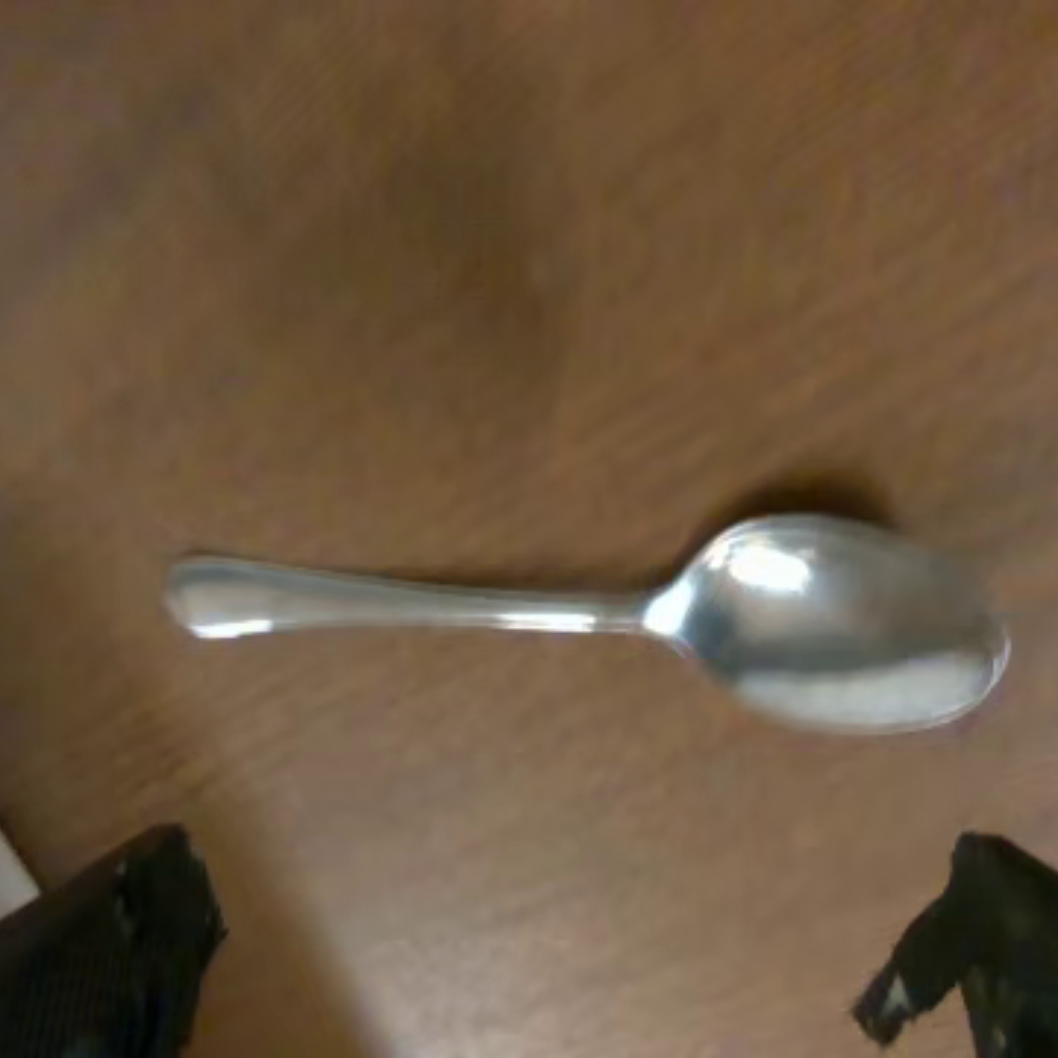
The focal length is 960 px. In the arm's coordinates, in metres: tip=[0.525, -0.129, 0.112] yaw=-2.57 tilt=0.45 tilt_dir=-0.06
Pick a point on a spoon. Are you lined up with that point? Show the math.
Spoon: pixel (818, 612)
Going straight down, the gripper lands at: (762, 617)
Error right in the image ≈ 0.011 m
Error up in the image ≈ 0.002 m
Image right, in the arm's axes = (cos(yaw), sin(yaw)) = (cos(-2.57), sin(-2.57)) = (-0.841, -0.541)
Image up, in the arm's axes = (-sin(yaw), cos(yaw)) = (0.541, -0.841)
Move = error right × image right + error up × image up = 0.011 × (-0.841, -0.541) + 0.002 × (0.541, -0.841) = (-0.008, -0.008) m
Target = tip + move = (0.525, -0.129) + (-0.008, -0.008) = (0.517, -0.137) m
Distance to move = √((-0.008)² + (-0.008)²) = 0.011 m
Lined up (within 0.02 m)? 0.011 < 0.02, so yes
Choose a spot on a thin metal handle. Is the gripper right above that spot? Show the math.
Thin metal handle: pixel (236, 598)
Going straight down, the gripper lands at: (762, 617)
Error right in the image ≈ -0.129 m
Error up in the image ≈ -0.007 m
Image right, in the arm's axes = (cos(yaw), sin(yaw)) = (cos(-2.57), sin(-2.57)) = (-0.841, -0.541)
Image up, in the arm's axes = (-sin(yaw), cos(yaw)) = (0.541, -0.841)
Move = error right × image right + error up × image up = -0.129 × (-0.841, -0.541) + (-0.007) × (0.541, -0.841) = (0.105, 0.076) m
Target = tip + move = (0.525, -0.129) + (0.105, 0.076) = (0.630, -0.053) m
Distance to move = √(0.105² + 0.076²) = 0.130 m
Lined up (within 0.02 m)? 0.130 ≥ 0.02, so no
